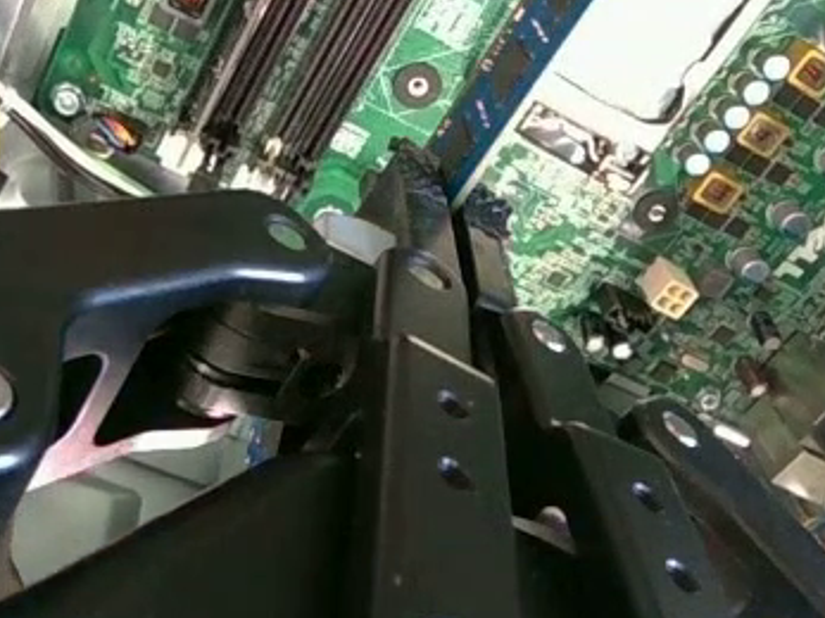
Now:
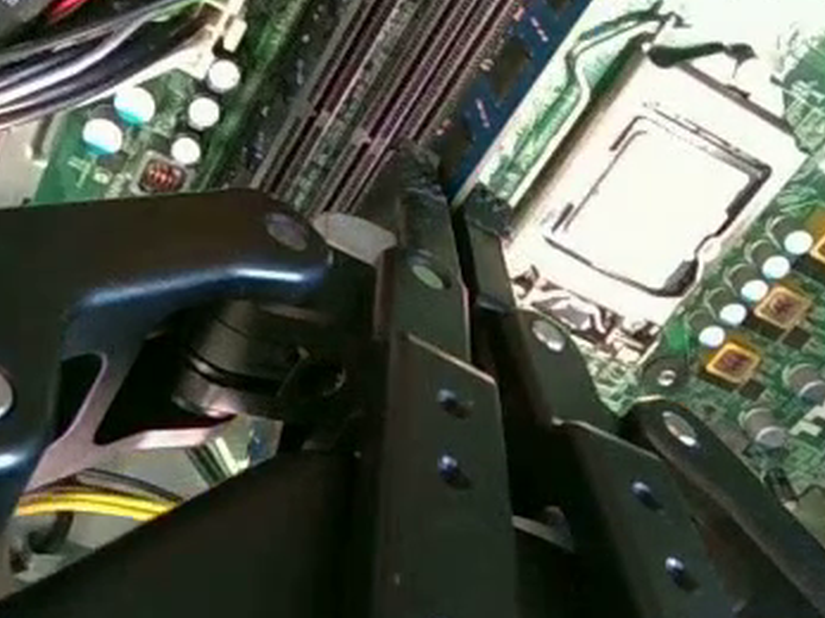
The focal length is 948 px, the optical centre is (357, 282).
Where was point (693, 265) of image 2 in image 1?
[679, 91]
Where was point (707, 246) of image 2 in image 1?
[692, 72]
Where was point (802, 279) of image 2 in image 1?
[782, 112]
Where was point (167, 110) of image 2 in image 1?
out of view
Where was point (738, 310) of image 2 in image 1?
[721, 137]
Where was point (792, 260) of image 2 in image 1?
[772, 87]
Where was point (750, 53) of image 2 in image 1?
out of view
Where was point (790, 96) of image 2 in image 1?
out of view
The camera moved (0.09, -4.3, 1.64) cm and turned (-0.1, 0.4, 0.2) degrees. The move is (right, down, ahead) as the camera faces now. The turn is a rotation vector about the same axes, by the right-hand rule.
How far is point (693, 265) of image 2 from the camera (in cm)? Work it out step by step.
Same point in image 1: (679, 91)
Lens distortion: small
Corrected for the turn = (679, 91) rotated by (0.1, -0.4, -0.2) degrees = (671, 89)
Disparity in y = 89 - 265 = -176 px
Pixels from centre = 89 - 282 = -193 px
Depth = (focal length * move down - pixels from centre * move ahead) / disparity = (948 * (-4.3) - (-193) * 1.64) / (-176) = (-4076.4 - (-316.52)) / (-176) = -3759.88 / (-176) = 21.4 cm
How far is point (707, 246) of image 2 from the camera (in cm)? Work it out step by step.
Same point in image 1: (692, 72)
Lens distortion: small
Corrected for the turn = (692, 72) rotated by (0.1, -0.4, -0.2) degrees = (684, 70)
Disparity in y = 70 - 246 = -176 px
Pixels from centre = 70 - 282 = -212 px
Depth = (focal length * move down - pixels from centre * move ahead) / disparity = (948 * (-4.3) - (-212) * 1.64) / (-176) = (-4076.4 - (-347.68)) / (-176) = -3728.72 / (-176) = 21.2 cm
